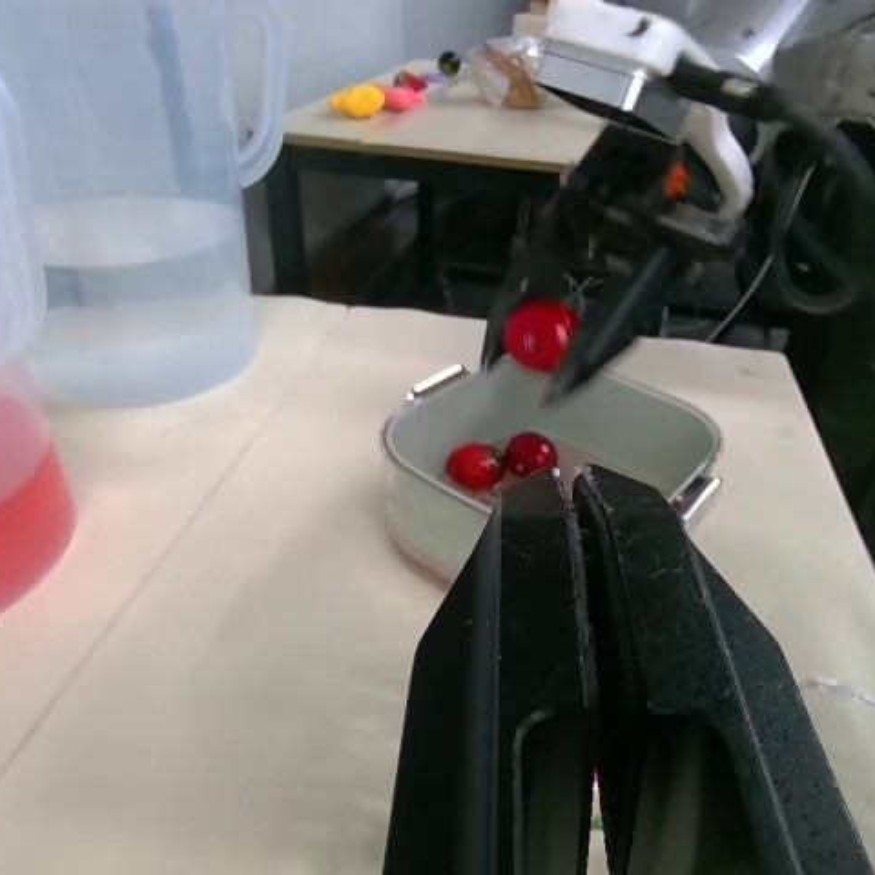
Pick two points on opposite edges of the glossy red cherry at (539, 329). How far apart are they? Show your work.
Physical size: about 2.8 cm
Opposite edges: (523, 366), (552, 301)
Size in the image = sqrt((552 - 523)^2 + (366 - 301)^2) = 71 px
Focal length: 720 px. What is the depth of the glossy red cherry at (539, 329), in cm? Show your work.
Distance = focal length * physical size / size in the image = 720 * 2.8 / 71 = 28.4 cm
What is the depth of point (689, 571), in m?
0.068
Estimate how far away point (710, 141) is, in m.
0.255
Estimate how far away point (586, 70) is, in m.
0.209
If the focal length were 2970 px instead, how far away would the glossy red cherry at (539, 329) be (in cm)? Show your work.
Distance = focal length * physical size / size in the image = 2970 * 2.8 / 71 = 117.1 cm
